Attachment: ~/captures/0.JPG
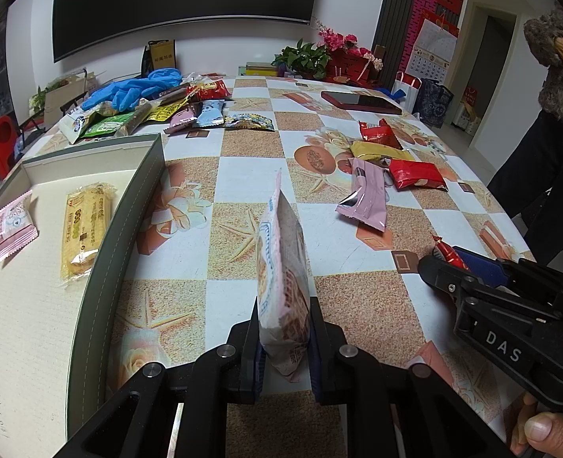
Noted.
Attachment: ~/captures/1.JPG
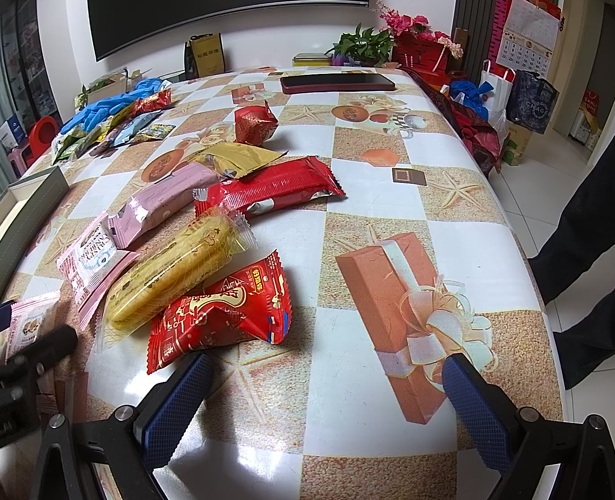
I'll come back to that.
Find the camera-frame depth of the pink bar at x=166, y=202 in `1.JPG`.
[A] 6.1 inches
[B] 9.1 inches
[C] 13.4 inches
A
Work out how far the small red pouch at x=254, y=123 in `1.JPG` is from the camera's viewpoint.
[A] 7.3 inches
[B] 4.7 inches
A
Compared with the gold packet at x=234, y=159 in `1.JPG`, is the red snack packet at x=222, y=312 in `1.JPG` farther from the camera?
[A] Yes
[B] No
B
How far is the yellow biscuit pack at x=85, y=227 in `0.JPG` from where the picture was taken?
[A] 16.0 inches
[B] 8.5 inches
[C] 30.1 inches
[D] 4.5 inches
D
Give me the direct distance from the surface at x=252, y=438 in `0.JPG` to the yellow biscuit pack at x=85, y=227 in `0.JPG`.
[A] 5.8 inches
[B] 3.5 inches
A
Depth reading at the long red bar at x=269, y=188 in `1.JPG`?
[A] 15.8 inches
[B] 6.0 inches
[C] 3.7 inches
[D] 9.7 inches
B
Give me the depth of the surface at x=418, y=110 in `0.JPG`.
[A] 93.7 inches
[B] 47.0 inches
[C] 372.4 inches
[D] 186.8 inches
B
